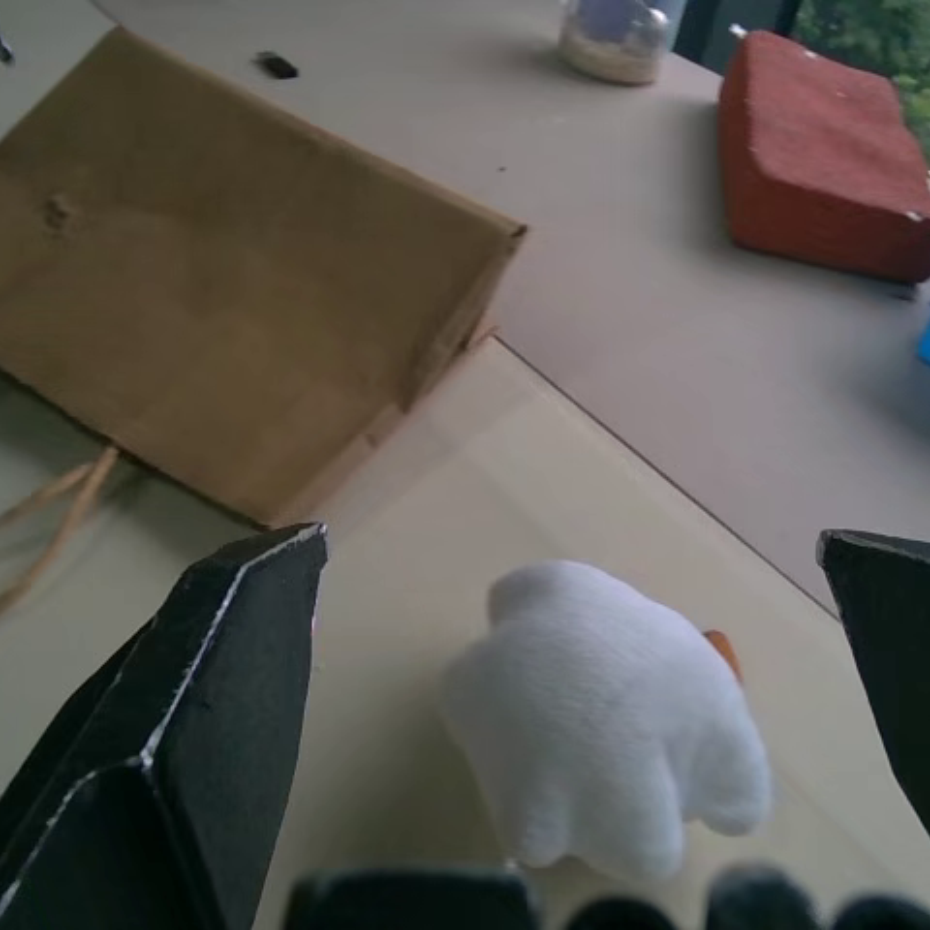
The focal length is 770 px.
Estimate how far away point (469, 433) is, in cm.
28.3
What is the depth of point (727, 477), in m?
0.289
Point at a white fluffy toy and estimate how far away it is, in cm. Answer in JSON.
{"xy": [601, 725], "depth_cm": 15.8}
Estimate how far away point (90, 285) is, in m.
0.270
